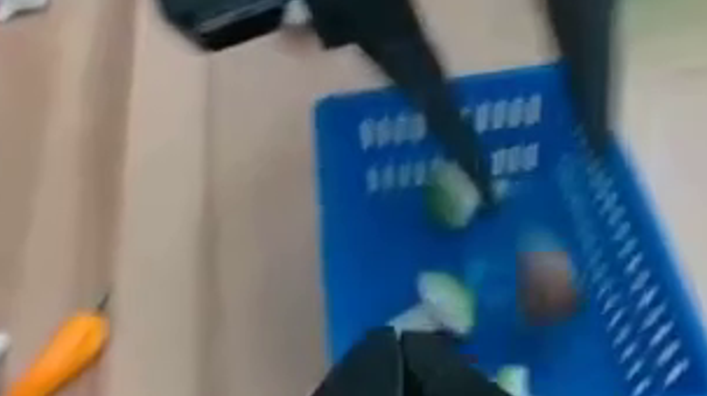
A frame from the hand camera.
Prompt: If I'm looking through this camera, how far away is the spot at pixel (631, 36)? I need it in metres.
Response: about 0.404 m

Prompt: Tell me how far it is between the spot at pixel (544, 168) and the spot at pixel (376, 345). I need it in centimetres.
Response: about 25.6 cm

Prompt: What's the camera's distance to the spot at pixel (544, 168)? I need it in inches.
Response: about 13.3 in

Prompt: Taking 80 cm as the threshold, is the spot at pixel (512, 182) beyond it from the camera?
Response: no

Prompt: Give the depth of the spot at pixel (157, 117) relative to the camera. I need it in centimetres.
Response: about 40.1 cm

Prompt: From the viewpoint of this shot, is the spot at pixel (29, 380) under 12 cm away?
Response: no

